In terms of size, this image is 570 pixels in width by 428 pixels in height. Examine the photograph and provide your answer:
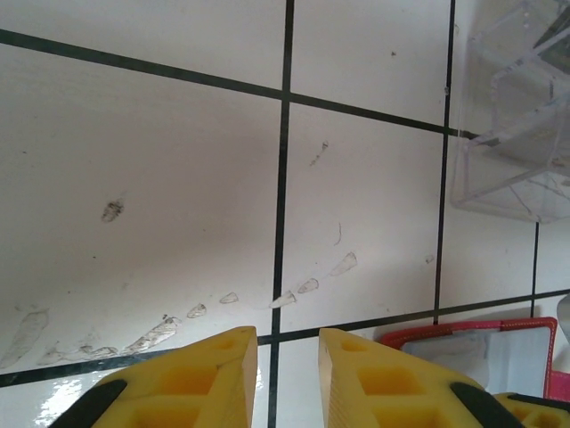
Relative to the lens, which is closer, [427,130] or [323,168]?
[323,168]

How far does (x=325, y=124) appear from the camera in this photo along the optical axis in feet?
0.51

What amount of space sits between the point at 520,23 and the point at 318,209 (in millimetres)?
190

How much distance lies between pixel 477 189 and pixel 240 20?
0.16 meters

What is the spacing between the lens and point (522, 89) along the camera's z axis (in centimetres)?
22.1

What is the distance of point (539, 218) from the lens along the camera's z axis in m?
0.24

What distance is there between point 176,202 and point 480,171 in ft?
0.57

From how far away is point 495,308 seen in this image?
22.1cm

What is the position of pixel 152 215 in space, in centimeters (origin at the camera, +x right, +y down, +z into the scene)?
(-4.5, 0.0, 12.2)

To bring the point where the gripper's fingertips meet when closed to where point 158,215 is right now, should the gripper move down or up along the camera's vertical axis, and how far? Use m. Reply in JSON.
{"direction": "up", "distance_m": 0.034}

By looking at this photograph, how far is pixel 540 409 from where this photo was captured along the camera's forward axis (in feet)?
0.50

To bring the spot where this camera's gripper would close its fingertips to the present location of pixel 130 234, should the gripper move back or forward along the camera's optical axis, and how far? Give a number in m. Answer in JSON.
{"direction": "forward", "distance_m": 0.025}

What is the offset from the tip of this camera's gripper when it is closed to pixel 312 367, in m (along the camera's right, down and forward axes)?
(0.011, 0.033, 0.063)

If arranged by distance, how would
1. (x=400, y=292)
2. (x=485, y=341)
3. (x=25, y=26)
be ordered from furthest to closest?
1. (x=485, y=341)
2. (x=400, y=292)
3. (x=25, y=26)

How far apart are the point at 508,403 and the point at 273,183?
0.15 m

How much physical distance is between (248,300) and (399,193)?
0.09 m

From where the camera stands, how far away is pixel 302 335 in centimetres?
15.3

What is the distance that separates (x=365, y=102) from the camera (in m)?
0.16

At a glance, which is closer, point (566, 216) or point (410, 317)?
point (410, 317)

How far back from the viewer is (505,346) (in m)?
0.22

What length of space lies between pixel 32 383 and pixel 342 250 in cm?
12.3

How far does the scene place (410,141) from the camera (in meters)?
0.18

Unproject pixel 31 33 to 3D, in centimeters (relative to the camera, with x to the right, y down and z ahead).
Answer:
(-7.5, -5.4, 10.4)

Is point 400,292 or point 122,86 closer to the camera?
point 122,86

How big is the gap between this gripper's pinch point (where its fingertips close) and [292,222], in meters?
0.06

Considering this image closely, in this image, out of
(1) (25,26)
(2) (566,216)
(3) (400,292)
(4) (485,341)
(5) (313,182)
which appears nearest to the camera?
(1) (25,26)

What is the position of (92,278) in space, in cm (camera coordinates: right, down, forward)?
(-6.2, 2.0, 11.4)
